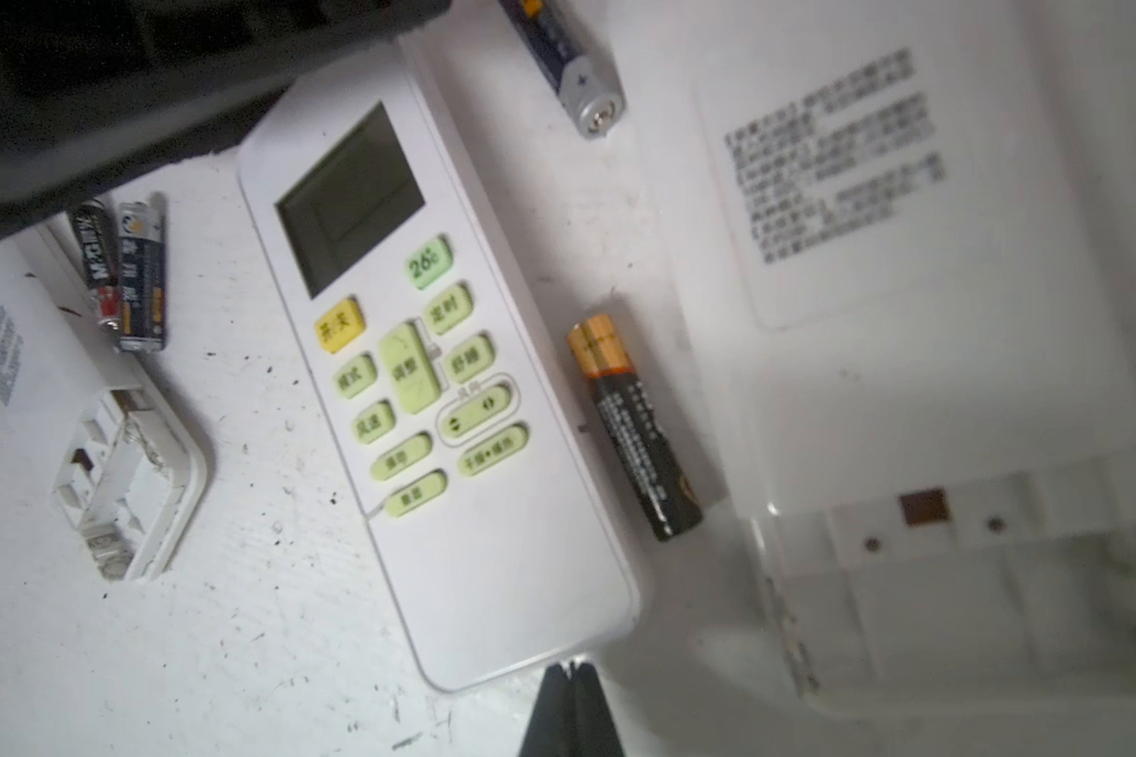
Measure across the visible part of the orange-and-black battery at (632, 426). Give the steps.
True size ≈ 4.3 cm
Opposite edges: (582, 321), (684, 533)
Size in pixels = √((684 − 582)² + (533 − 321)²) = 235 px
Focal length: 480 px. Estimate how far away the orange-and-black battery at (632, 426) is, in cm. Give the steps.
Depth = focal length × true size ÷ size in pixels = 480 × 4.3 ÷ 235 = 8.8 cm
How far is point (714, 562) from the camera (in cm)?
9.6
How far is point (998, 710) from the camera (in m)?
0.08
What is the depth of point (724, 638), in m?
0.10
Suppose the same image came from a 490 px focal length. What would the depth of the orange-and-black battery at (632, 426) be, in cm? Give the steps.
Depth = focal length × true size ÷ size in pixels = 490 × 4.3 ÷ 235 = 9.0 cm
